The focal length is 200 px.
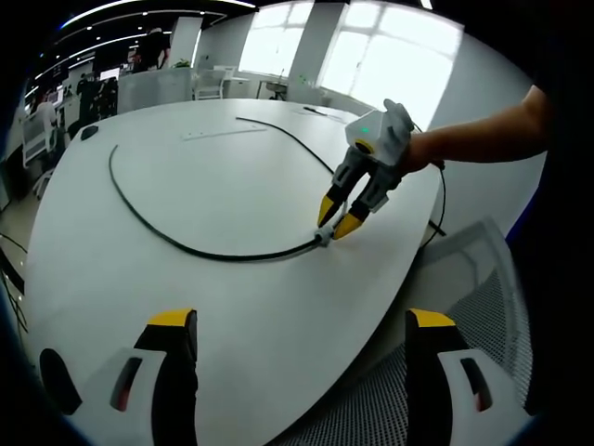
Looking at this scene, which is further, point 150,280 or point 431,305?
point 431,305

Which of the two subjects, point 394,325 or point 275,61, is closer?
point 394,325

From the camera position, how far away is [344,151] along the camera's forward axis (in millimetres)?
654

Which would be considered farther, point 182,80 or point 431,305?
point 182,80

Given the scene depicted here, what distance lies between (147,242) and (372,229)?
36.9cm

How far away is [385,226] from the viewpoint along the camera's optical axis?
37.4cm

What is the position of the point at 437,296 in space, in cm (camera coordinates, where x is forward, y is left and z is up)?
(23.4, -21.3, -11.1)

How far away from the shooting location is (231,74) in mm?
2637

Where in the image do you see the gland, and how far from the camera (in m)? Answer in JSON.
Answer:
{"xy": [323, 237], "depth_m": 0.278}

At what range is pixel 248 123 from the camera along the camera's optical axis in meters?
0.63

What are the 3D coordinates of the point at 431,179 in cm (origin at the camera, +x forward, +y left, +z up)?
(86.0, -69.9, 24.3)

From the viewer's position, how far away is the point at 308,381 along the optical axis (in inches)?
5.70

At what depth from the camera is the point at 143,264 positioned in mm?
175

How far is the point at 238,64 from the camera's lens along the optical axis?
11.341 feet

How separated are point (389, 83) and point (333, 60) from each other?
101.7 cm

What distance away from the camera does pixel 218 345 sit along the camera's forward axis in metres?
0.15

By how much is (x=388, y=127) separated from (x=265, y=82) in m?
3.50

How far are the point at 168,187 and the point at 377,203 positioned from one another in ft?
1.11
